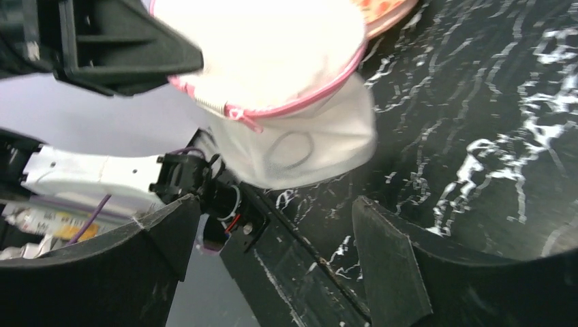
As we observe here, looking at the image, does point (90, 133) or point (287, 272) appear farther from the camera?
point (90, 133)

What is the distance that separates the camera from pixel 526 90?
293 millimetres

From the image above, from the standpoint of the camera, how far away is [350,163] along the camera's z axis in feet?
0.791

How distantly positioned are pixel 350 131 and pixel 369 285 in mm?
135

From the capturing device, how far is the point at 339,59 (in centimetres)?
19.7

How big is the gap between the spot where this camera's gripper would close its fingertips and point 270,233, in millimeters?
319

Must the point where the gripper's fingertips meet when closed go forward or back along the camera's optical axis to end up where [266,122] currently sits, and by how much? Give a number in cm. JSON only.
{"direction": "forward", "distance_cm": 5.8}

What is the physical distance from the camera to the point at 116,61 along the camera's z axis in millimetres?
196

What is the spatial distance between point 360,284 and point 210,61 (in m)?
0.275

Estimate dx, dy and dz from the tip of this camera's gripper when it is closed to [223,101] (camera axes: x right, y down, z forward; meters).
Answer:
(-0.035, -0.060, 0.040)

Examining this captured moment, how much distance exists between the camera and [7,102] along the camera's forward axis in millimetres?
544

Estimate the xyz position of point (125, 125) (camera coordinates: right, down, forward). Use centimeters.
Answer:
(-37.1, -9.4, 66.4)

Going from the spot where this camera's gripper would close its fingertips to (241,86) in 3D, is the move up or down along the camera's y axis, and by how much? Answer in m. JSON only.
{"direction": "up", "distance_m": 0.070}

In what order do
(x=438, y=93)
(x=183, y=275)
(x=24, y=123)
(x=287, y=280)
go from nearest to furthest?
(x=183, y=275), (x=438, y=93), (x=287, y=280), (x=24, y=123)

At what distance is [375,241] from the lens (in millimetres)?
107

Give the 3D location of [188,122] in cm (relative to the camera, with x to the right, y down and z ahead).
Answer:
(-25.2, -11.0, 73.4)

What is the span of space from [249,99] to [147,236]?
0.120 meters

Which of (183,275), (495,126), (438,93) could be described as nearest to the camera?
(183,275)

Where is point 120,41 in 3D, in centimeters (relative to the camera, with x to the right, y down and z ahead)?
(-11.1, -8.2, 19.3)

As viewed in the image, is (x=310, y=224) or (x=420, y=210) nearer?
(x=420, y=210)

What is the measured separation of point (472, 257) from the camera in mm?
68

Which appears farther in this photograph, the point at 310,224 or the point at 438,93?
the point at 310,224

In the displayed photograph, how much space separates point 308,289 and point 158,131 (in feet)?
1.750

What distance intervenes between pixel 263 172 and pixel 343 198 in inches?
6.99

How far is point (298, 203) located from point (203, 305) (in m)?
0.244

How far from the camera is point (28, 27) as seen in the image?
178mm

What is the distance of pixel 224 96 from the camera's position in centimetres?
19.1
